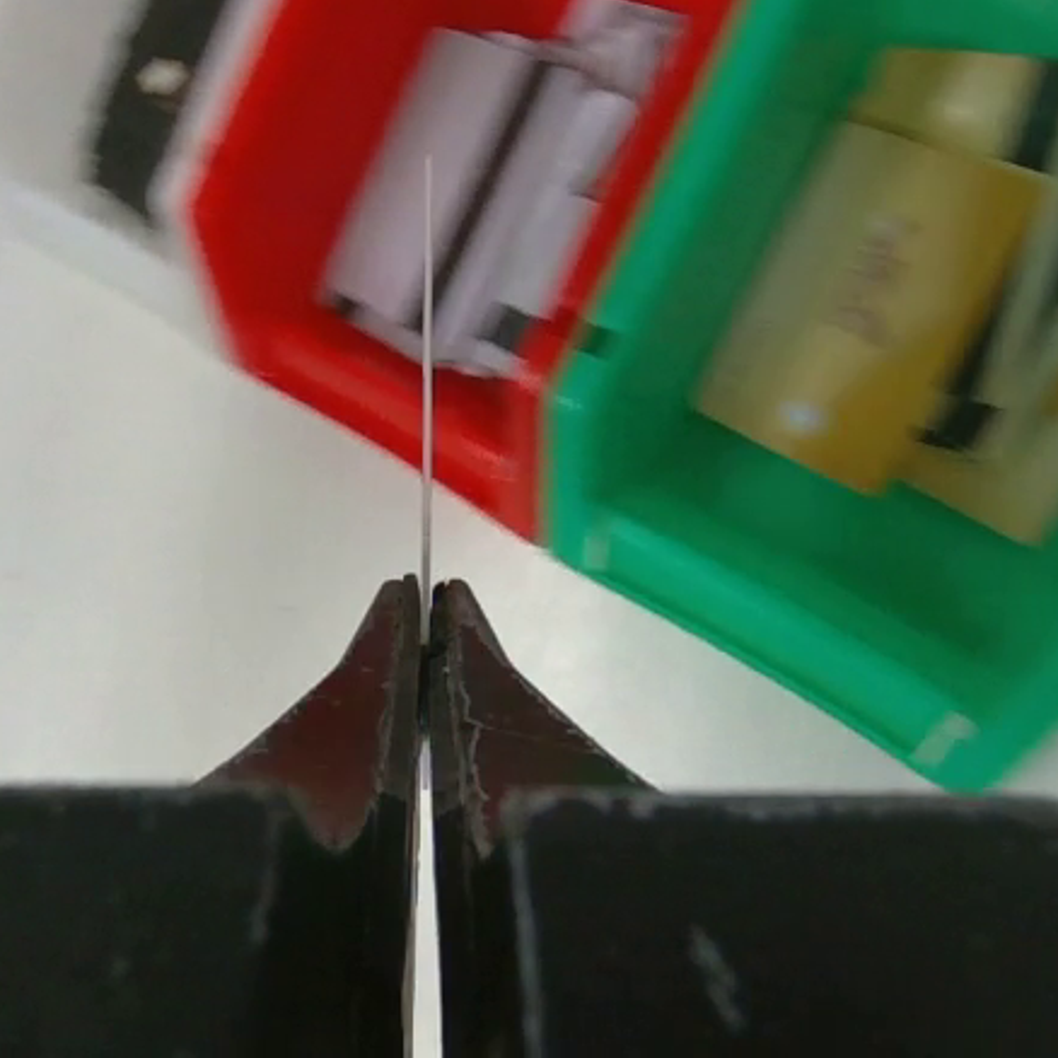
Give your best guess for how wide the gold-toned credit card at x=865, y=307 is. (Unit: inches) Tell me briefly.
Around 2.1 inches across.
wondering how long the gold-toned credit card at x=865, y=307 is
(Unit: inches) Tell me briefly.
It's about 3.3 inches long.
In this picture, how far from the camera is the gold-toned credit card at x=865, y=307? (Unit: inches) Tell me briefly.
10.4 inches, roughly.
